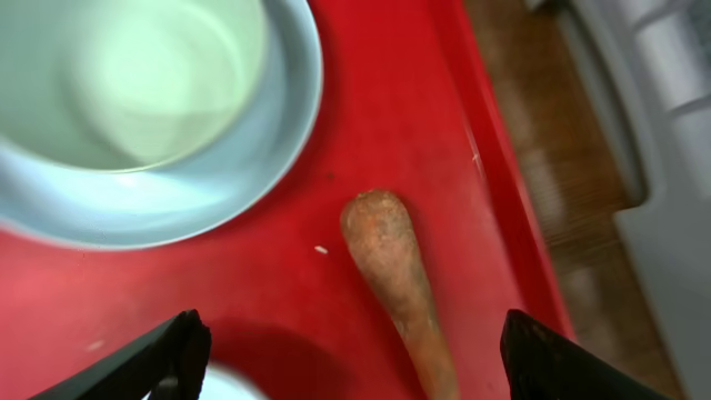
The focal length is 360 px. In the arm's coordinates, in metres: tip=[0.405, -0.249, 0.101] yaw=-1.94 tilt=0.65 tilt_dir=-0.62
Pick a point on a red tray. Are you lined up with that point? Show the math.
Red tray: at (304, 333)
Where the gripper would land if lowered vertically: (317, 295)
Error right in the picture ≈ -0.006 m
Error up in the picture ≈ -0.020 m
Picture right, in the arm's axes = (cos(yaw), sin(yaw)) = (cos(-1.94), sin(-1.94)) = (-0.361, -0.933)
Picture up, in the arm's axes = (-sin(yaw), cos(yaw)) = (0.933, -0.361)
Move = error right × picture right + error up × picture up = -0.006 × (-0.361, -0.933) + (-0.020) × (0.933, -0.361) = (-0.016, 0.013) m
New position = tip + move = (0.405, -0.249) + (-0.016, 0.013) = (0.389, -0.236) m
Length of the move = √((-0.016)² + 0.013²) = 0.021 m
Lined up (within 0.02 m)? 0.021 ≥ 0.02, so no
